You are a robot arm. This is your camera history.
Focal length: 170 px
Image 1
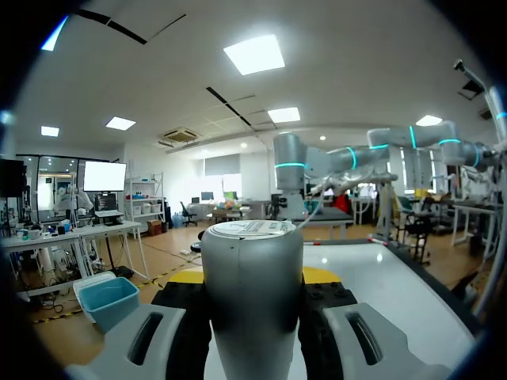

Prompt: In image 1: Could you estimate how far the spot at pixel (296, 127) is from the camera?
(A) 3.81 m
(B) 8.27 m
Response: A

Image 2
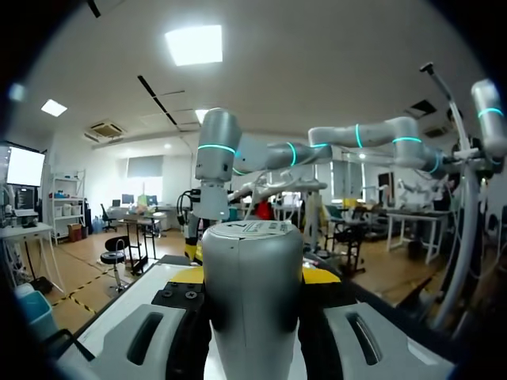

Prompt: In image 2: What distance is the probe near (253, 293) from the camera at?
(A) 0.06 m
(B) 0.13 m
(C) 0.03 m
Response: A

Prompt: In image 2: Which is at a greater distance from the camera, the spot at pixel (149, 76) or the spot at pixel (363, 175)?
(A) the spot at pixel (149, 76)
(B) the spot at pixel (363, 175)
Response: B

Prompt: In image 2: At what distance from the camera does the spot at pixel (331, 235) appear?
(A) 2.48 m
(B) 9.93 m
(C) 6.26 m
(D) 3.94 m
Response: A

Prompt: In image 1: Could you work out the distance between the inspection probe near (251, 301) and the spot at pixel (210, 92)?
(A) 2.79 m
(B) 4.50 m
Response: A

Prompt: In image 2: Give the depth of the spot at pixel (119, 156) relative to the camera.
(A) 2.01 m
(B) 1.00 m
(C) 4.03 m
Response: C

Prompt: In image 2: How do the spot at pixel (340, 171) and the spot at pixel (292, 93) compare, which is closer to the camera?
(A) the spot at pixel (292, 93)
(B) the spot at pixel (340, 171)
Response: A

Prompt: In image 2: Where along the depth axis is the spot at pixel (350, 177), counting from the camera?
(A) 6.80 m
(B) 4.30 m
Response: B

